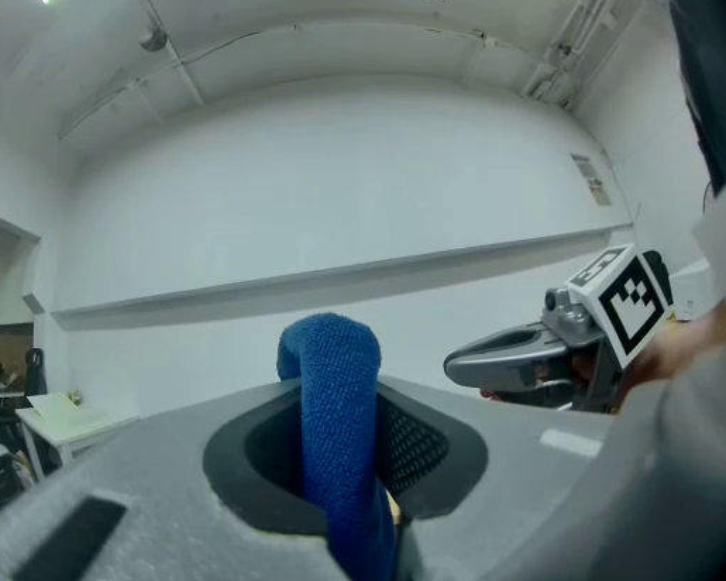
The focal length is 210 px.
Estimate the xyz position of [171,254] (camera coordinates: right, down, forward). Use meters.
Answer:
(-1.037, -0.181, 0.883)

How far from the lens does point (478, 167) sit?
44.97 inches

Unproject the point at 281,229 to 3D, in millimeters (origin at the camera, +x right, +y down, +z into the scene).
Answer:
(-393, -296, 953)

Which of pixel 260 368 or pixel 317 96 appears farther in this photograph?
pixel 317 96

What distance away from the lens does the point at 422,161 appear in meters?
1.099

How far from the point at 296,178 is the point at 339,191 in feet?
0.811

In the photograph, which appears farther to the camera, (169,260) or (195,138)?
(195,138)

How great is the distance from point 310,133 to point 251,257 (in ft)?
2.791

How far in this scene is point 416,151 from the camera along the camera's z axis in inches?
43.73

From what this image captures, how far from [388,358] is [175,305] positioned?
124.6 centimetres

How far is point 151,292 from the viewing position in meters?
0.841

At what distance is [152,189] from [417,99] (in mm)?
1996

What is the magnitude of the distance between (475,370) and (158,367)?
1564 mm

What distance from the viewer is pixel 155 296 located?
0.867 meters

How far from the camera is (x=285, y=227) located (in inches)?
37.62

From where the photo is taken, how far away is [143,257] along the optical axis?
2.831 ft

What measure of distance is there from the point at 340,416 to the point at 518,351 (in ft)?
0.515

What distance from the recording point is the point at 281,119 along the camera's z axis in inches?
42.62

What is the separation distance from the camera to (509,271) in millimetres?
1206

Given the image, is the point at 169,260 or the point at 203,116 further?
the point at 203,116

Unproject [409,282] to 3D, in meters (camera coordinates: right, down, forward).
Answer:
(0.248, -0.040, 1.130)
